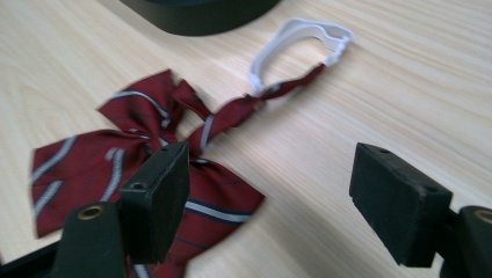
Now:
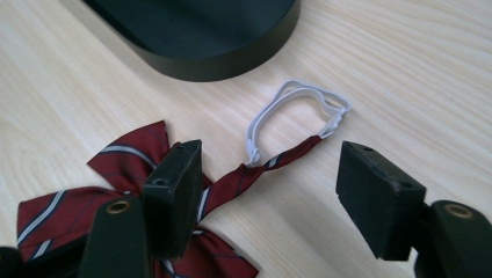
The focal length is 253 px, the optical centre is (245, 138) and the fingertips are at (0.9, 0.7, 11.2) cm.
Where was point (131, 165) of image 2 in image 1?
[139, 107]
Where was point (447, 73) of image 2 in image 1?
[455, 3]
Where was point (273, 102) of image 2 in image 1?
[275, 42]
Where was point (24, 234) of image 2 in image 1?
[38, 174]
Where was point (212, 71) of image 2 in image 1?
[216, 22]
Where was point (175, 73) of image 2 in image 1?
[181, 27]
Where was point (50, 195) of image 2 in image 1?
[61, 141]
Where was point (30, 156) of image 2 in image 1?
[46, 112]
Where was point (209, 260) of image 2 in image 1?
[215, 187]
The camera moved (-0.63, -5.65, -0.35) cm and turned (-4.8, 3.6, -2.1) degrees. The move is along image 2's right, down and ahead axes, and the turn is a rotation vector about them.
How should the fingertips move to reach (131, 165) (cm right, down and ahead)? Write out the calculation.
In image 1: (139, 107)
Lens distortion: small
With the camera's turn undone = (139, 107) rotated by (4.8, -3.6, 2.1) degrees = (120, 80)
Disparity in y = 80 - 165 = -85 px
Pixels from centre = 80 - 138 = -58 px
Depth = (focal length * move down - pixels from centre * move ahead) / disparity = (253 * (-5.65) - (-58) * (-0.35)) / (-85) = (-1429.45 - 20.3) / (-85) = -1449.75 / (-85) = 17.1 cm
Right of the camera = (x - centre x) * depth / focal length = (131 - 245) * 17.1 / 253 = -7.7 cm
Down from the camera = (y - centre y) * depth / focal length = (165 - 138) * 17.1 / 253 = 1.8 cm
Offset = (right, down, depth) - fingertips = (-7.7, 1.8, 17.1) - (0.9, 0.7, 11.2) = (-8.6, 1.1, 5.9) cm
If I closed now, would that point be between the fingertips? no
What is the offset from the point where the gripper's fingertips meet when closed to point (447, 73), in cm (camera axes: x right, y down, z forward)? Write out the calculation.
In image 1: (455, 3)
Lens distortion: small
With the camera's turn undone = (455, 3) rotated by (4.8, -3.6, 2.1) degrees = (443, -10)
Disparity in y = -10 - 73 = -83 px
Pixels from centre = -10 - 138 = -148 px
Depth = (focal length * move down - pixels from centre * move ahead) / disparity = (253 * (-5.65) - (-148) * (-0.35)) / (-83) = (-1429.45 - 51.8) / (-83) = -1481.25 / (-83) = 17.8 cm
Right of the camera ≈ 14.3 cm
Down from the camera ≈ -4.7 cm
Offset = (right, down, depth) - fingertips = (14.3, -4.7, 17.8) - (0.9, 0.7, 11.2) = (13.4, -5.4, 6.6) cm
If I closed now, would that point be between the fingertips? no
